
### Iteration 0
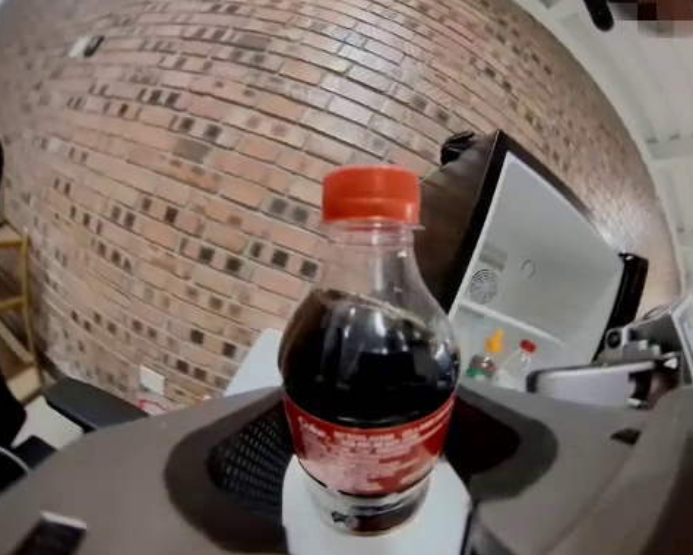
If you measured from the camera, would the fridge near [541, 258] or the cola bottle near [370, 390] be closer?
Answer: the cola bottle
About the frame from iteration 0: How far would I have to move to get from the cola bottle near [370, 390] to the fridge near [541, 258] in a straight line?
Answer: 59.6 cm

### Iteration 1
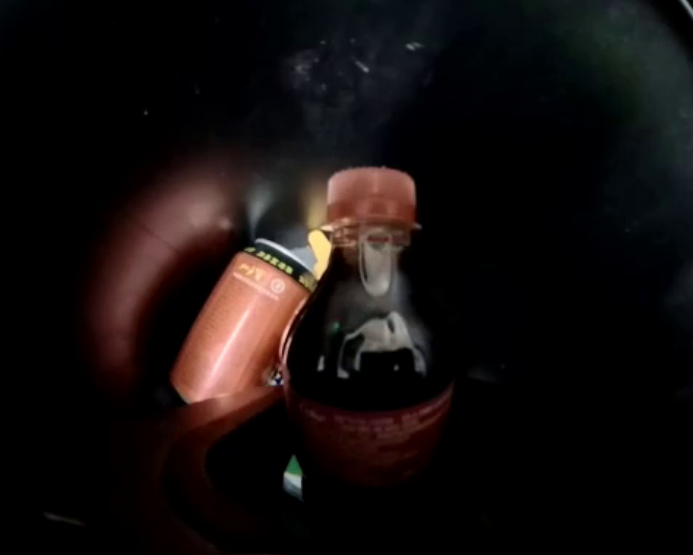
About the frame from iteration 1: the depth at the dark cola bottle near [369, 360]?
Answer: 5.8 cm
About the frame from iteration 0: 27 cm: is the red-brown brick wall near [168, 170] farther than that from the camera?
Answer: yep
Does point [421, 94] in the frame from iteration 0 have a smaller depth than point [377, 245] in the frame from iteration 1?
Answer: nope
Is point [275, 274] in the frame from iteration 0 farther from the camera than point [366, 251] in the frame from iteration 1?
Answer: yep
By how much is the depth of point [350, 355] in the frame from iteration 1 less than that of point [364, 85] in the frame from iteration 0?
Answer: 40.8 cm
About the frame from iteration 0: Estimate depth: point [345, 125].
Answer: 48.9 cm
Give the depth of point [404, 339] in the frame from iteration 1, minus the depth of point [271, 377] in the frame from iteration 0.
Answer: -32.3 cm
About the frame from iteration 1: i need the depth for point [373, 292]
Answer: 6.6 cm
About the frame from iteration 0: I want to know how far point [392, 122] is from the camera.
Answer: 49.6 cm
